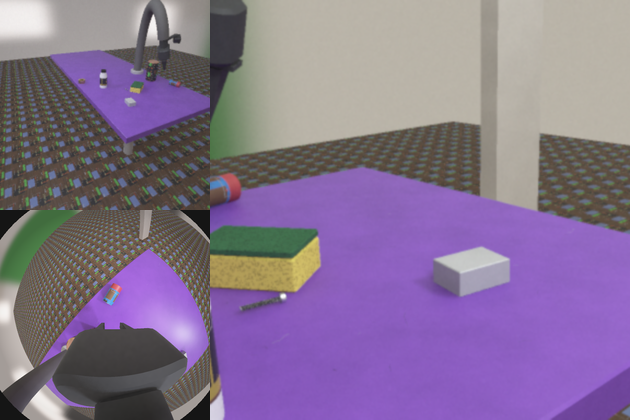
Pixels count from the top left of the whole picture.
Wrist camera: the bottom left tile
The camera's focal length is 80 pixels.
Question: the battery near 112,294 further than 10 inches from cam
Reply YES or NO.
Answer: NO.

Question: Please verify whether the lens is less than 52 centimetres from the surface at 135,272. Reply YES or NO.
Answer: YES.

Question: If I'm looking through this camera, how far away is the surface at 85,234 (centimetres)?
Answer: ~113.9 centimetres.

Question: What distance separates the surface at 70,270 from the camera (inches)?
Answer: ~48.7 inches.

